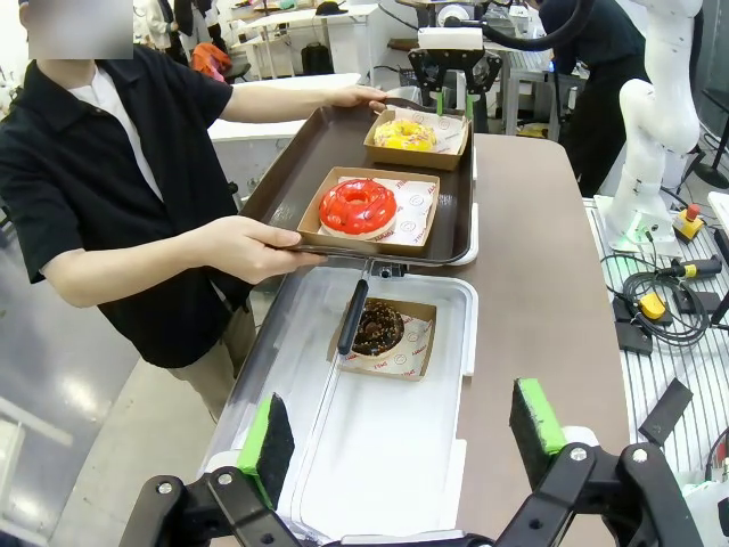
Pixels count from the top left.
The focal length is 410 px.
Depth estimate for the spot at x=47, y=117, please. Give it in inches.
15.9 in
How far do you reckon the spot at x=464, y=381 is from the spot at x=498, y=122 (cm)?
243.1 cm
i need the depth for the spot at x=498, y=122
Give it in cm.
254.8 cm
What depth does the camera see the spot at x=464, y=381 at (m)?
0.569 m
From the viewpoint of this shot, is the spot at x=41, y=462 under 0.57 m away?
nope
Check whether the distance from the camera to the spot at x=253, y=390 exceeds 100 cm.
nope
